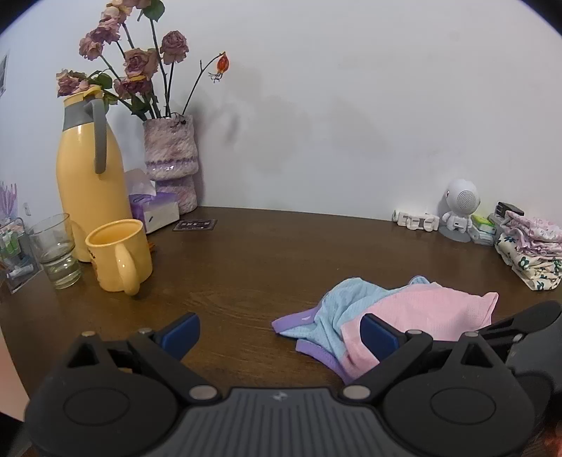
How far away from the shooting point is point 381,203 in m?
0.57

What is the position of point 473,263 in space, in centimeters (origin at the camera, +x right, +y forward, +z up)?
(36.7, 39.5, -2.0)

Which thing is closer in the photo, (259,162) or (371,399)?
(371,399)

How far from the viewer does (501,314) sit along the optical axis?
268 millimetres

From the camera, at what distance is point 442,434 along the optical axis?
3.8cm

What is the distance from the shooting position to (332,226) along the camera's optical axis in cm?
53.6

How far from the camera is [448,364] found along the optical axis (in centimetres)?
6.6

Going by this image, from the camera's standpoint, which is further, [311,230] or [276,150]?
[276,150]

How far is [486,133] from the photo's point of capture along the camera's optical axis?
1.363 feet

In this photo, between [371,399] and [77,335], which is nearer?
[371,399]

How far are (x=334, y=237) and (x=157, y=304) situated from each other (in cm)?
33.2

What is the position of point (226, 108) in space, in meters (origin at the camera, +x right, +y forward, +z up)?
(-0.130, 0.553, 0.350)

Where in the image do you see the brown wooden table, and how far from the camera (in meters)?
(246, 267), 0.393 meters

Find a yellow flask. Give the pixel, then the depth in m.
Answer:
(91,183), 0.338 m

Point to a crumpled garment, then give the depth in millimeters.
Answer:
(397, 313), 249 millimeters

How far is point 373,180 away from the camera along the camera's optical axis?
55.2 centimetres

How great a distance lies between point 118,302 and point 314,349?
264mm

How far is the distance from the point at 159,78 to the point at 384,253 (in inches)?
26.84

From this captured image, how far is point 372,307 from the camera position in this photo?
0.27m

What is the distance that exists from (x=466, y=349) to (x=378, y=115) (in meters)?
0.55
